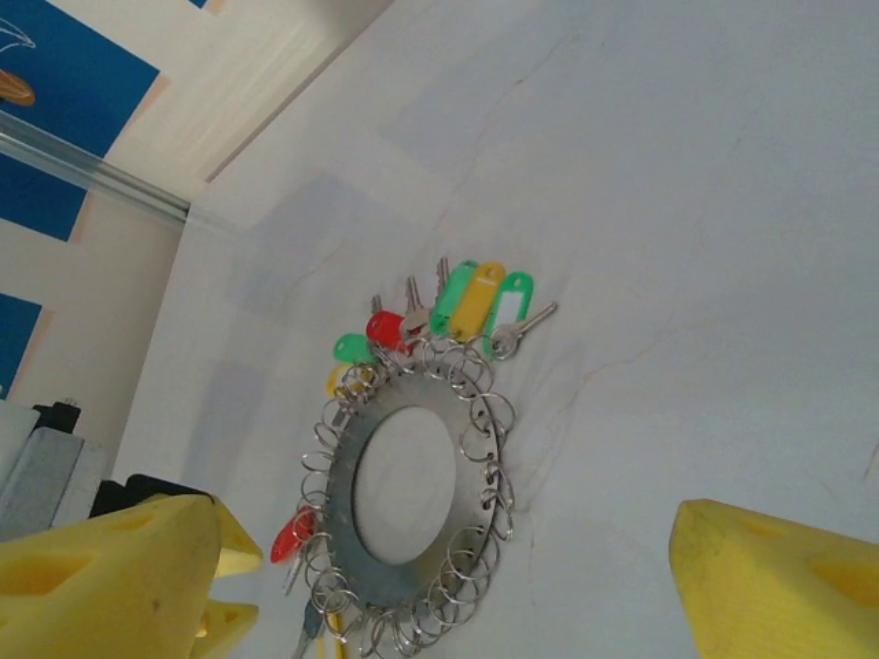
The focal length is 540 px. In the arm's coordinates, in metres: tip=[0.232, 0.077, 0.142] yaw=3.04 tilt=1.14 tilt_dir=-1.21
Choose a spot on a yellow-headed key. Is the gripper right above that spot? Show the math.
Yellow-headed key: at (469, 319)
Going straight down, the gripper lands at: (720, 563)
Gap right in the picture ≈ -0.103 m
Gap up in the picture ≈ 0.129 m
Picture right, in the arm's axes = (cos(yaw), sin(yaw)) = (cos(3.04), sin(3.04)) = (-0.995, 0.101)
Picture up, in the arm's axes = (-sin(yaw), cos(yaw)) = (-0.101, -0.995)
Move = gap right × picture right + gap up × picture up = -0.103 × (-0.995, 0.101) + 0.129 × (-0.101, -0.995) = (0.089, -0.139) m
Target = tip + move = (0.232, 0.077) + (0.089, -0.139) = (0.321, -0.062) m
Length of the move = √(0.089² + (-0.139)²) = 0.165 m
Lined up (within 0.02 m)? 0.165 ≥ 0.02, so no
